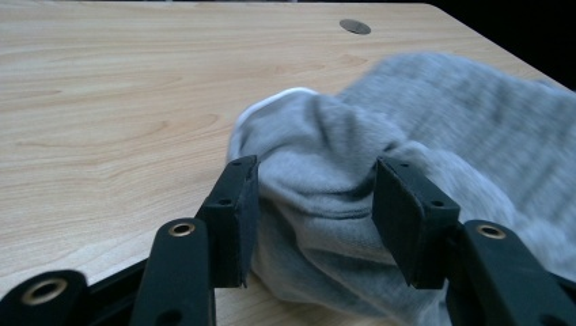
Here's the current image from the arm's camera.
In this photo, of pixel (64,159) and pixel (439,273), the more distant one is pixel (64,159).
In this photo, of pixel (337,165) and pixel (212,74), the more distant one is pixel (212,74).
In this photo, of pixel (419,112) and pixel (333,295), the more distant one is pixel (419,112).
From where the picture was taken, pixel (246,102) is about 281 millimetres away.
